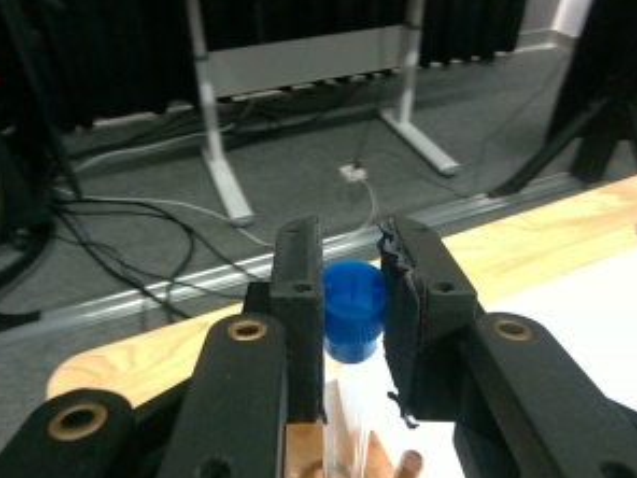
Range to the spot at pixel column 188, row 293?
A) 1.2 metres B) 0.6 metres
A
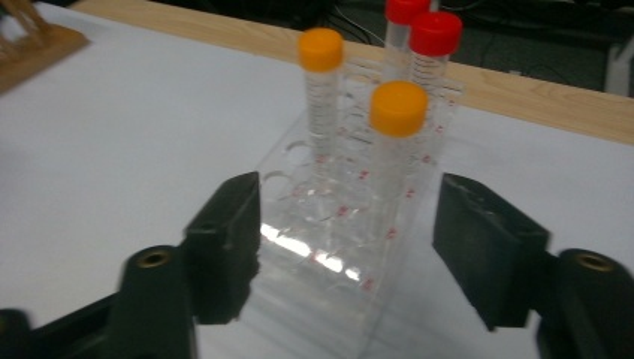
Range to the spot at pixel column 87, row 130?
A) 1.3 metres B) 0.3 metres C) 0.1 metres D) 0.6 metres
B
